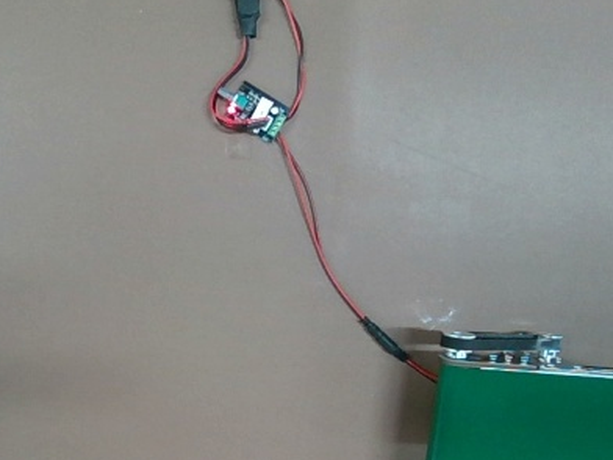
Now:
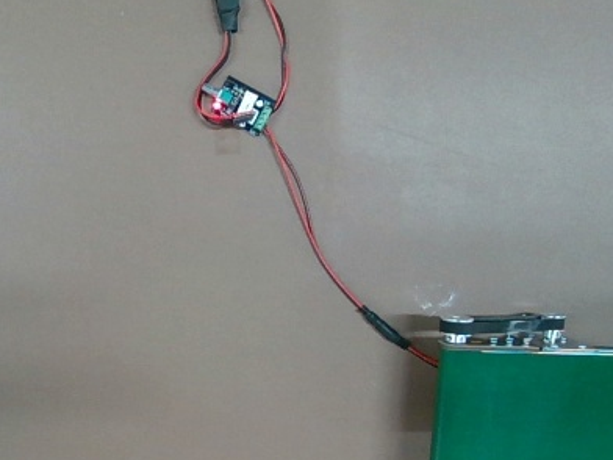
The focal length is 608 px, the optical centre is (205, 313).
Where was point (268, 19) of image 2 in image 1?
[287, 27]
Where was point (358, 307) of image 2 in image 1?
[360, 318]
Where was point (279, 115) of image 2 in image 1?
[292, 123]
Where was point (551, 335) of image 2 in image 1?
[546, 355]
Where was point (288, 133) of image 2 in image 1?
[301, 142]
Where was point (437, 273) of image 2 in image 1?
[439, 287]
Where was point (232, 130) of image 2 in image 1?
[245, 135]
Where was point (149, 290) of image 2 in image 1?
[153, 291]
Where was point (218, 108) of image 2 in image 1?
[232, 113]
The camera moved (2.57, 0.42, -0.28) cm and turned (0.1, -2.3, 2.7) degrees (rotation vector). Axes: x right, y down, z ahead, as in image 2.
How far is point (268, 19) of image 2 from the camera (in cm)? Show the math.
In image 1: (287, 27)
Lens distortion: small
Corrected for the turn = (287, 27) rotated by (-0.1, 2.3, -2.7) degrees = (298, 23)
Disparity in x = 298 - 268 = 30 px
Pixels from centre = 298 - 205 = 93 px
Depth = (focal length * move right - pixels from centre * move ahead) / disparity = (608 * 2.57 - 93 * (-0.28)) / 30 = (1562.56 - (-26.04)) / 30 = 1588.6 / 30 = 53.0 cm
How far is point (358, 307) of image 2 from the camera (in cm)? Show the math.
In image 1: (360, 318)
Lens distortion: small
Corrected for the turn = (360, 318) rotated by (-0.1, 2.3, -2.7) degrees = (386, 311)
Disparity in x = 386 - 358 = 28 px
Pixels from centre = 386 - 205 = 181 px
Depth = (focal length * move right - pixels from centre * move ahead) / disparity = (608 * 2.57 - 181 * (-0.28)) / 28 = (1562.56 - (-50.68)) / 28 = 1613.24 / 28 = 57.6 cm
